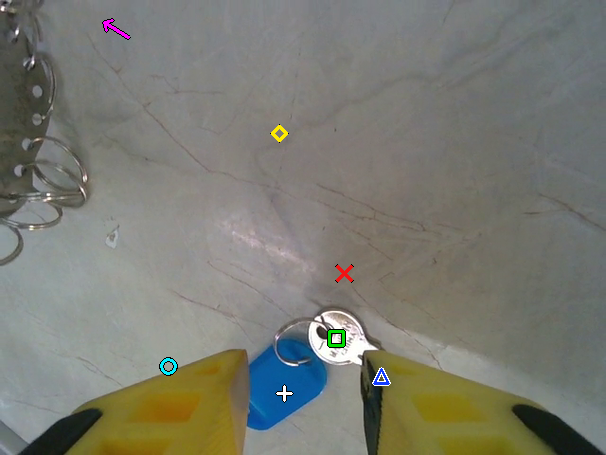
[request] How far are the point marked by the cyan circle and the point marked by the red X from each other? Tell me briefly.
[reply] 3.5 inches
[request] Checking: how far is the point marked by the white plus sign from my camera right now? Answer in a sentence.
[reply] It's roughly 4.9 inches from the lens.
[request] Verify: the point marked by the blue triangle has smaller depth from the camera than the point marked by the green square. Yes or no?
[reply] yes
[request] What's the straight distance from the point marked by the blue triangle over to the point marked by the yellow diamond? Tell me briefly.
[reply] roughly 2.6 inches
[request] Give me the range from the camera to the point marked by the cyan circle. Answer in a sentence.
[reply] The camera is 5.9 inches from the point marked by the cyan circle.
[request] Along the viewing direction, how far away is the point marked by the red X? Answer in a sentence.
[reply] I'd say 4.2 inches.
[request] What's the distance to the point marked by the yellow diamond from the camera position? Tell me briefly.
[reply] About 4.1 inches.
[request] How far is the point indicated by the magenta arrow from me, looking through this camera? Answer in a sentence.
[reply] It's about 4.6 inches away.
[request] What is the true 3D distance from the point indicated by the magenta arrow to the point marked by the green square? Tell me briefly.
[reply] Close to 4.8 inches.
